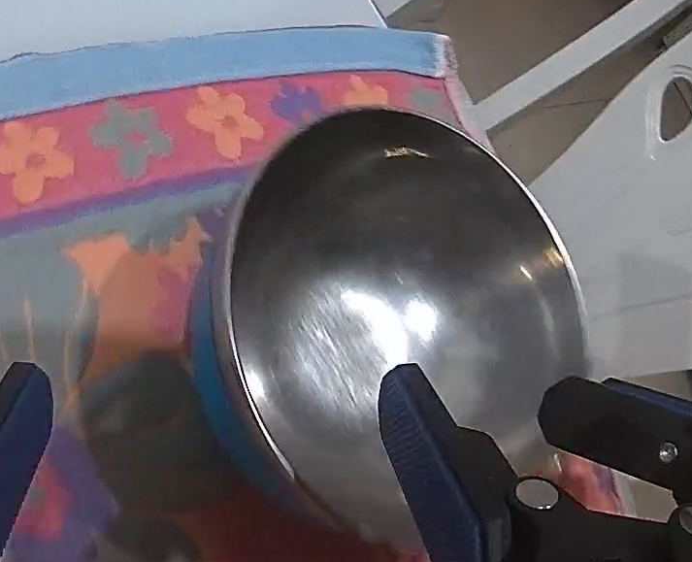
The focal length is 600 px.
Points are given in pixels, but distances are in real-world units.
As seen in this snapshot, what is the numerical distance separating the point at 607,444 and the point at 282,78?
0.183 metres

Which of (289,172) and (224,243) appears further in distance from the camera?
(289,172)

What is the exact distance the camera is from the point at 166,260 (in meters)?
0.182

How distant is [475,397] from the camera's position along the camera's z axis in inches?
7.12

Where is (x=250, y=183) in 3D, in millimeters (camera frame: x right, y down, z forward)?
(-21, -22, 133)

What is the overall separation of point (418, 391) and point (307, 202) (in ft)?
0.228

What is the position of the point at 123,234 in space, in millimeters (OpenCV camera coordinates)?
(-69, -14, 177)

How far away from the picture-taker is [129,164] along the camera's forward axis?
0.613 ft

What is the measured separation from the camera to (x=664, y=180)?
0.449 metres

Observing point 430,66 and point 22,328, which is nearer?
point 22,328

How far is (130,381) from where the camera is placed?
0.540 feet

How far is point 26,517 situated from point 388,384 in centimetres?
10.5

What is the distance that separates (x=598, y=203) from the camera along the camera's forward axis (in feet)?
1.588

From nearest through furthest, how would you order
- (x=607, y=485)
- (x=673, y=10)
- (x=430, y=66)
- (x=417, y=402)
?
(x=417, y=402) → (x=607, y=485) → (x=430, y=66) → (x=673, y=10)

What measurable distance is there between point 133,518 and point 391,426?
87 millimetres

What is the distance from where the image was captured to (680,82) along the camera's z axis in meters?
0.443

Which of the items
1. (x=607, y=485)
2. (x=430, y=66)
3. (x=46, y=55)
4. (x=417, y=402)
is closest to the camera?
(x=417, y=402)

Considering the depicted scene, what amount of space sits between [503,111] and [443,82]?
0.245 m

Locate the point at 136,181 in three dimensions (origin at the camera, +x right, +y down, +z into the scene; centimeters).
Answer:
(-6.9, -3.3, 18.6)

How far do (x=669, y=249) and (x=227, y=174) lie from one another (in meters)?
0.406

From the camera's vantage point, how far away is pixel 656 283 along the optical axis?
46.4 centimetres

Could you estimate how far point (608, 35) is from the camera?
0.449m

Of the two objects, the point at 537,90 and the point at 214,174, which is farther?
the point at 537,90
